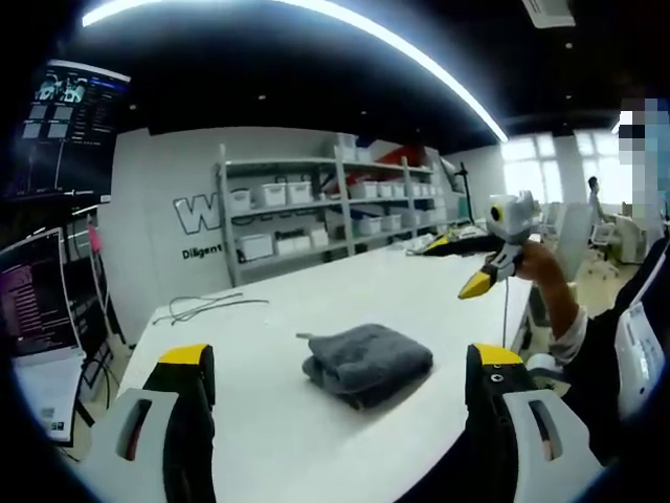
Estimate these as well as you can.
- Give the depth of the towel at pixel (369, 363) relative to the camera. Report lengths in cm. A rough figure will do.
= 30
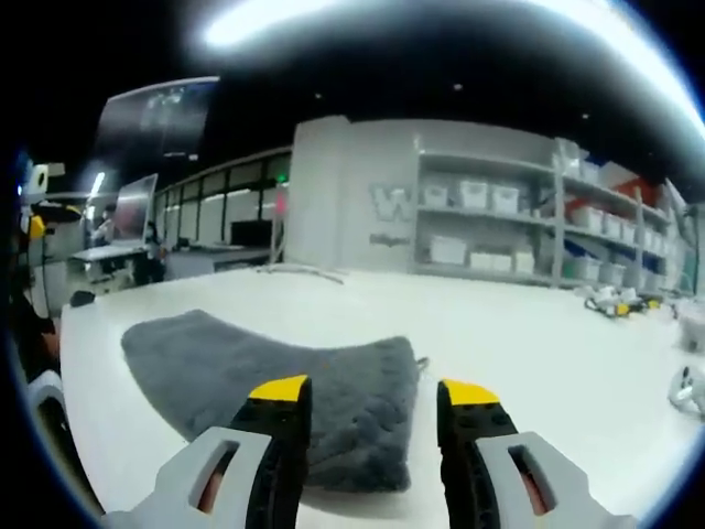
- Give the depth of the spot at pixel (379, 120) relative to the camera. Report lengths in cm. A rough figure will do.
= 268
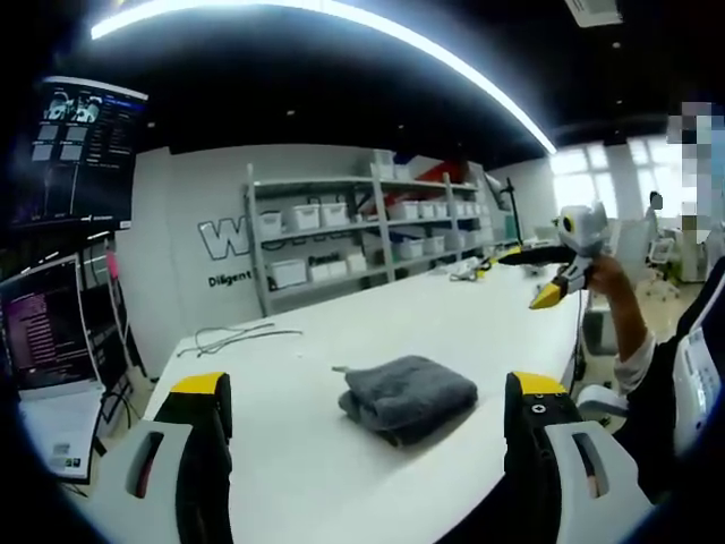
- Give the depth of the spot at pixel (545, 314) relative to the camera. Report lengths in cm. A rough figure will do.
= 59
